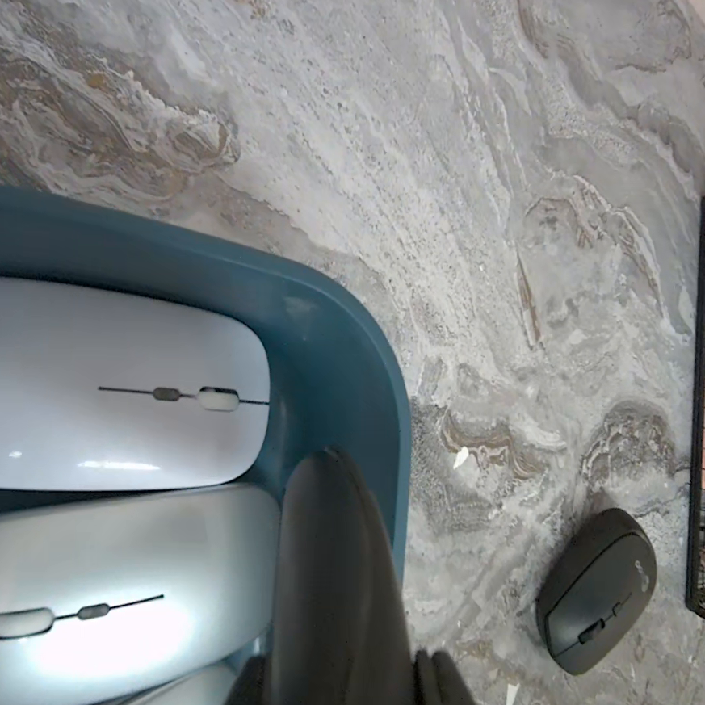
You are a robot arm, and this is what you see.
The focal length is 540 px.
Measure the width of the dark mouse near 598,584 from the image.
The real-world width of the dark mouse near 598,584 is close to 2.2 inches.
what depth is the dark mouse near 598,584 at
In this image, the depth of the dark mouse near 598,584 is roughly 11.9 inches.
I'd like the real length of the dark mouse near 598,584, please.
The maximum extent of the dark mouse near 598,584 is roughly 3.4 inches.
